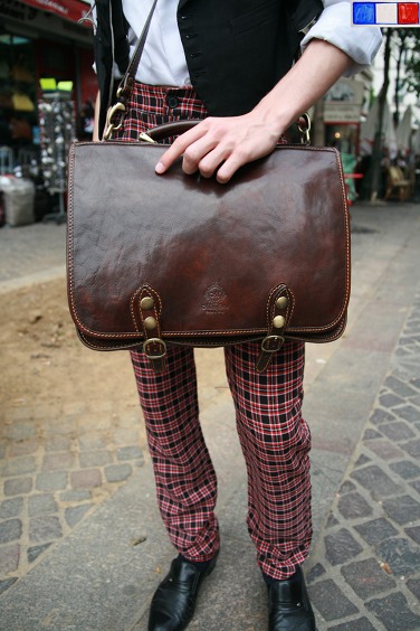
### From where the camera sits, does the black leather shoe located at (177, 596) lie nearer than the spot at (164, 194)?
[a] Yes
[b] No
[b]

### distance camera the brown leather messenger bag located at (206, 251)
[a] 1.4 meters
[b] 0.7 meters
[a]

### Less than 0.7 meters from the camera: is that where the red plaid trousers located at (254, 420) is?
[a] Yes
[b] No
[b]

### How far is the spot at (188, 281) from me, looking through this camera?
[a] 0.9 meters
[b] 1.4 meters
[b]

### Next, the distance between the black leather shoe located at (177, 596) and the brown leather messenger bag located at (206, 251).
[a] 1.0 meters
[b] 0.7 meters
[b]

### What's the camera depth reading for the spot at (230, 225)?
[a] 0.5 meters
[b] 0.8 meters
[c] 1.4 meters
[c]

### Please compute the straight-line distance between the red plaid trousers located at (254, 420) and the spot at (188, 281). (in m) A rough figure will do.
0.3 meters

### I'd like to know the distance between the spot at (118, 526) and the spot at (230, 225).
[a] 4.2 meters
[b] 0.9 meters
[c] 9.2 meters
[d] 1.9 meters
[b]

